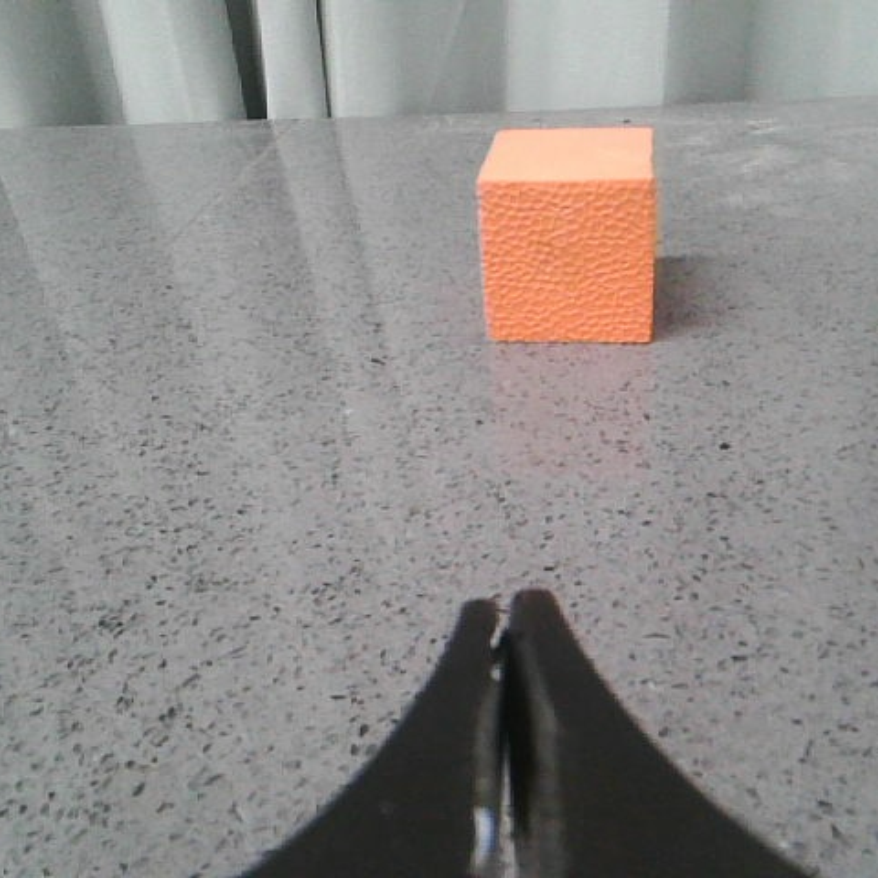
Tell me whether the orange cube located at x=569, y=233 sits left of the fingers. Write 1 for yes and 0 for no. 0
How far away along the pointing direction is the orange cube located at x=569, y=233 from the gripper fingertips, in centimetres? 20.7 cm
